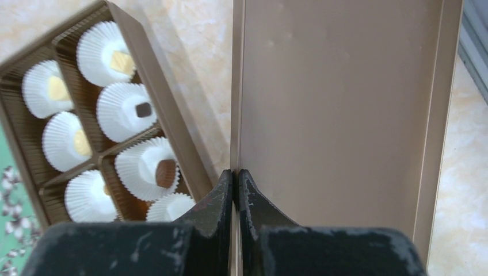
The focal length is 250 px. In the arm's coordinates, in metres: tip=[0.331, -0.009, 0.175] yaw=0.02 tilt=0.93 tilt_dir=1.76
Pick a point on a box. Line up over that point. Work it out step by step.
Box: pixel (46, 181)
Where the gripper would land: (267, 162)
Offset right in the image ~ -0.281 m
Offset up in the image ~ -0.027 m
Image right, in the arm's axes = (cos(yaw), sin(yaw)) = (cos(0.02), sin(0.02)) = (1.000, 0.020)
Image up, in the arm's axes = (-sin(yaw), cos(yaw)) = (-0.020, 1.000)
Move = offset right * image right + offset up * image up = -0.281 * (1.000, 0.020) + (-0.027) * (-0.020, 1.000) = (-0.280, -0.033) m
Target = tip + move = (0.331, -0.009) + (-0.280, -0.033) = (0.051, -0.042) m
Distance to move = sqrt((-0.280)**2 + (-0.033)**2) = 0.282 m
Lined up before the move (within 0.02 m)? 0.282 >= 0.02, so no
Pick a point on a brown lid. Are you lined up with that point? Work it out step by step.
Brown lid: pixel (134, 34)
Where the gripper would land: (267, 162)
Offset right in the image ~ -0.155 m
Offset up in the image ~ 0.153 m
Image right, in the arm's axes = (cos(yaw), sin(yaw)) = (cos(0.02), sin(0.02)) = (1.000, 0.020)
Image up, in the arm's axes = (-sin(yaw), cos(yaw)) = (-0.020, 1.000)
Move = offset right * image right + offset up * image up = -0.155 * (1.000, 0.020) + 0.153 * (-0.020, 1.000) = (-0.158, 0.150) m
Target = tip + move = (0.331, -0.009) + (-0.158, 0.150) = (0.173, 0.141) m
Distance to move = sqrt((-0.158)**2 + 0.150**2) = 0.218 m
Lined up (within 0.02 m)? 0.218 >= 0.02, so no
